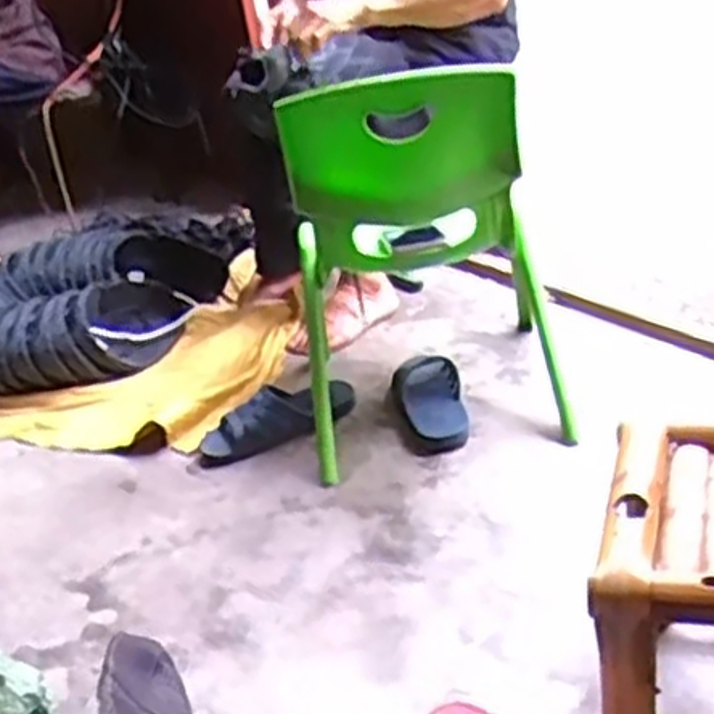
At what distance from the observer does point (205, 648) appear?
1.220 m

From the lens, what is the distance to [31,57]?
2.319 m

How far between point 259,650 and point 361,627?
4.67 inches

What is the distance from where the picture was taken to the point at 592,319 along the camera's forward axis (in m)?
1.756

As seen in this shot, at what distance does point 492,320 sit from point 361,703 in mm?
863

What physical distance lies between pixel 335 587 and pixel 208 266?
962mm

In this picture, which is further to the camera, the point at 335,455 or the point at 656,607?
the point at 335,455

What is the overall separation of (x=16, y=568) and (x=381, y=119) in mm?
759

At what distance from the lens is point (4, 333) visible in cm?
180.7

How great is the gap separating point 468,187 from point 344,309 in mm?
566

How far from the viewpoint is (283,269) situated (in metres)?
1.992

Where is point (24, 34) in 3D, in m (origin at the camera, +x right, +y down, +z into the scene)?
(-0.689, -0.671, 2.287)

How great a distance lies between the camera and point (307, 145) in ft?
4.349

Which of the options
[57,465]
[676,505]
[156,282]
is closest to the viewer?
[676,505]

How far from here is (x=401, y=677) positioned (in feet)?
3.716

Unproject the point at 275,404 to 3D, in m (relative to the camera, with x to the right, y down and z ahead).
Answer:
(-0.120, 0.071, 1.574)

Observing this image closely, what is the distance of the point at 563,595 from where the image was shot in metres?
1.193

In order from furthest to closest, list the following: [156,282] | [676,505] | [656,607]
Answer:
[156,282]
[676,505]
[656,607]

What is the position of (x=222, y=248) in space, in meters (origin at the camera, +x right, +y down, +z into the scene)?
(-0.278, -0.225, 2.230)

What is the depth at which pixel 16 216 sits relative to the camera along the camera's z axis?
8.126 feet

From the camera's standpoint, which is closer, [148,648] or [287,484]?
[148,648]

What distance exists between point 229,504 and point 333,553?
190 mm
